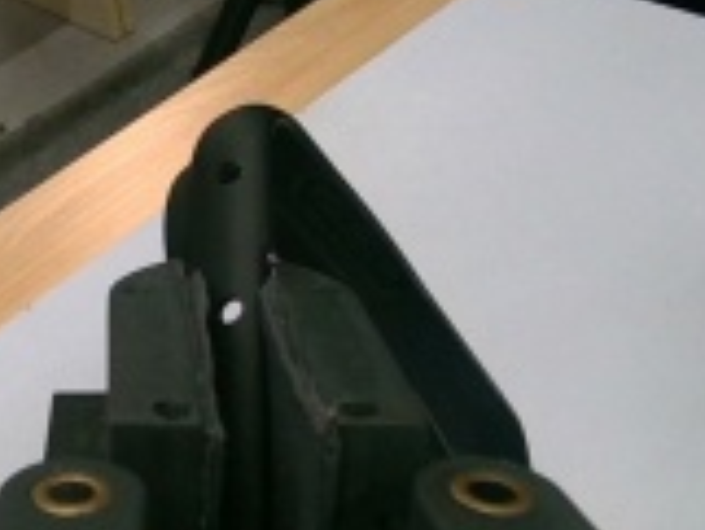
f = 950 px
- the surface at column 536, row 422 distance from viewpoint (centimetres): 40.3
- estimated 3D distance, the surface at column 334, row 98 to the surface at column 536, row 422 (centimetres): 23.9
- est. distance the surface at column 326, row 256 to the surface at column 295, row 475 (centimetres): 6.3
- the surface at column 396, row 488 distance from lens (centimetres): 7.9
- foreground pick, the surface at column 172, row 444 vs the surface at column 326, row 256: surface at column 172, row 444
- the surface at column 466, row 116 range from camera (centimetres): 54.5
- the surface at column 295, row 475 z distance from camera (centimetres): 8.3
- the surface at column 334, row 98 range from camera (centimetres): 56.2
